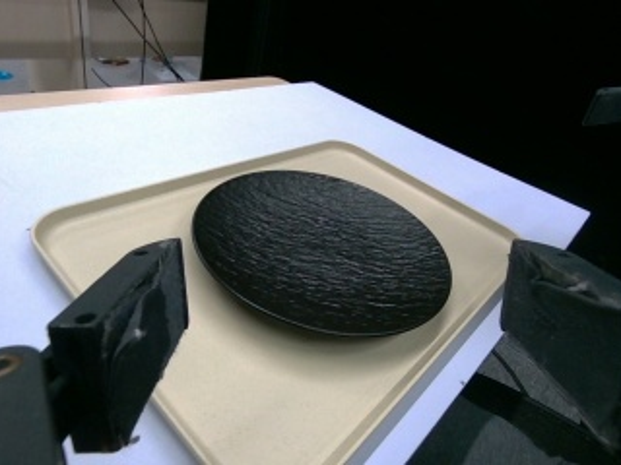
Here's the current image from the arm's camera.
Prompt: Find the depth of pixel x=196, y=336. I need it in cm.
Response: Roughly 26.0 centimeters.

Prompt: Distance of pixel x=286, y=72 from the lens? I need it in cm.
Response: About 146.6 centimeters.

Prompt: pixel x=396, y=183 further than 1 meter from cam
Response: no

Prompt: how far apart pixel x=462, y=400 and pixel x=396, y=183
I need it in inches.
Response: roughly 10.1 inches

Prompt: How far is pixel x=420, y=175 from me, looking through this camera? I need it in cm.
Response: Roughly 54.5 centimeters.

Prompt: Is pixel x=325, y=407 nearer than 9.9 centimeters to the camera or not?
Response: no

